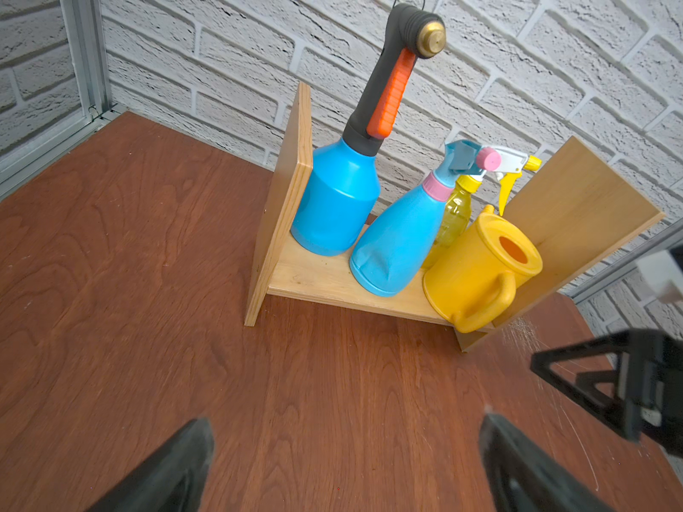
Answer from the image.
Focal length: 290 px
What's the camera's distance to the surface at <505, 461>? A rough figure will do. Close to 8 centimeters.
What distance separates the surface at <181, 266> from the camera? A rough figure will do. Roughly 37 centimeters from the viewpoint.
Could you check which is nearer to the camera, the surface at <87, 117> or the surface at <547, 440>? The surface at <547, 440> is in front.
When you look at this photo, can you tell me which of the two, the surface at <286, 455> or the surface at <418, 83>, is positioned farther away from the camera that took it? The surface at <418, 83> is further.
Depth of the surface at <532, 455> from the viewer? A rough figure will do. The depth is 7 centimeters.
